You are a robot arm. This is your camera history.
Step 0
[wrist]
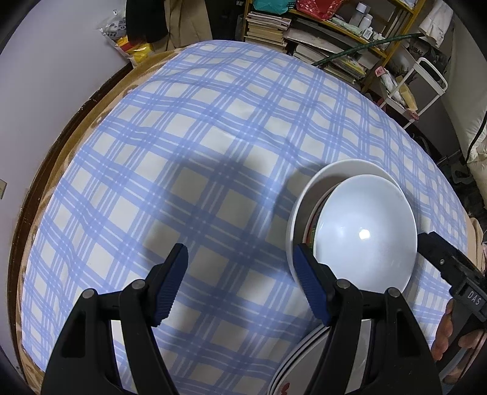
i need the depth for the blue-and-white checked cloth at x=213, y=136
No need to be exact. 8 in.
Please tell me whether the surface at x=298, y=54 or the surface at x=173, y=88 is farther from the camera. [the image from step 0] The surface at x=298, y=54.
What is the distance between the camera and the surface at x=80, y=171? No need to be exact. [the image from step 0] 7 in.
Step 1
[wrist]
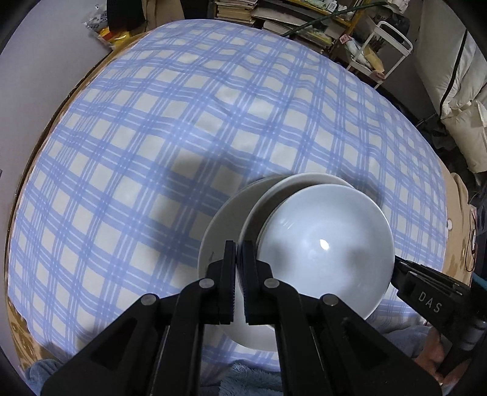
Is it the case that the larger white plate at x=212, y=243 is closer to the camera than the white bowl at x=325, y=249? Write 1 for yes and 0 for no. 0
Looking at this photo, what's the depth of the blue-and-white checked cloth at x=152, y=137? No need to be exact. 8 in.
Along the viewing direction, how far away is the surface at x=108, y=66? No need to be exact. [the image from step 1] 9 in.
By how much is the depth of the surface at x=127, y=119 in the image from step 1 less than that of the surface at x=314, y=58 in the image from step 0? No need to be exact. 18 in.
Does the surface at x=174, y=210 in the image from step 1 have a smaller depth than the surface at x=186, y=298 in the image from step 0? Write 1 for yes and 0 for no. 0
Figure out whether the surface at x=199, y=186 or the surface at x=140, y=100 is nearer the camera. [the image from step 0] The surface at x=199, y=186.
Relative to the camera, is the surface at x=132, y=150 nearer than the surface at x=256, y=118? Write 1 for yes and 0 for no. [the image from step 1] 1
